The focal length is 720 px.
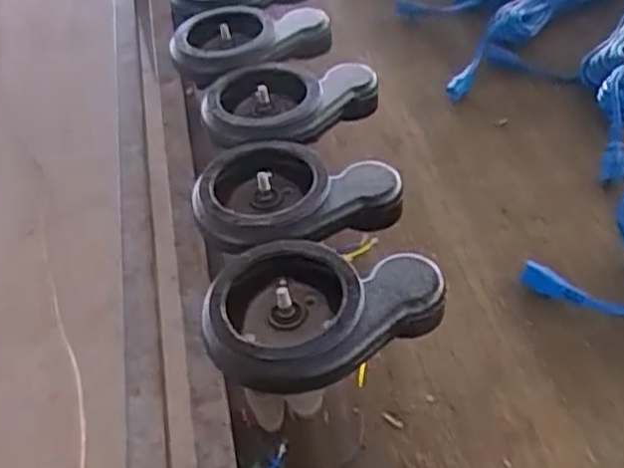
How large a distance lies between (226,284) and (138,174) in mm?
432

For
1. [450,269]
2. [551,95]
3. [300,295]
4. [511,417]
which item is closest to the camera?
[300,295]

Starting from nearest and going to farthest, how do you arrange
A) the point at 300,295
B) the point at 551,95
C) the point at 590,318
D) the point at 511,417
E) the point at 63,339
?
the point at 300,295 < the point at 511,417 < the point at 590,318 < the point at 551,95 < the point at 63,339

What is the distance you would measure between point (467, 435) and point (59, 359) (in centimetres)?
122.6

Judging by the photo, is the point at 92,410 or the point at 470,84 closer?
the point at 470,84

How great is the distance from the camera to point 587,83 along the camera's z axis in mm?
989

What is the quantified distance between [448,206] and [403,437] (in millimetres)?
304

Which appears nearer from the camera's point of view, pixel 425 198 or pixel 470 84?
pixel 425 198

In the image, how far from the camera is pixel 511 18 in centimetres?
111.6

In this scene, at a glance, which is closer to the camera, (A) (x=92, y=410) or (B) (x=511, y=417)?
(B) (x=511, y=417)

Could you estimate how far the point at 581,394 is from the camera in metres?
0.642

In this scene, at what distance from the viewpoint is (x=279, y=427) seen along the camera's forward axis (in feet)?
2.172

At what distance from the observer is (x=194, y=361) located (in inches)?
26.89

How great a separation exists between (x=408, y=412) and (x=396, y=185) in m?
0.206

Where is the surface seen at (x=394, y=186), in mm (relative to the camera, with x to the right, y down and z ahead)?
(69, -39, 605)

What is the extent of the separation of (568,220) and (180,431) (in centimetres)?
112.3

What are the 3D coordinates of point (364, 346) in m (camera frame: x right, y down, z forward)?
(0.036, 0.076, 0.493)

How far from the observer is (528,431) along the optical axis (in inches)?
24.59

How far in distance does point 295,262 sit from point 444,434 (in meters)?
0.214

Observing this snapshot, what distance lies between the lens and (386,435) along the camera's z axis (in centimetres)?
63.8

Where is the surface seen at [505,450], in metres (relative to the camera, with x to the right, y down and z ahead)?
(0.163, 0.182, 0.616)

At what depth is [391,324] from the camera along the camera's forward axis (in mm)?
503

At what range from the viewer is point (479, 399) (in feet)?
2.150
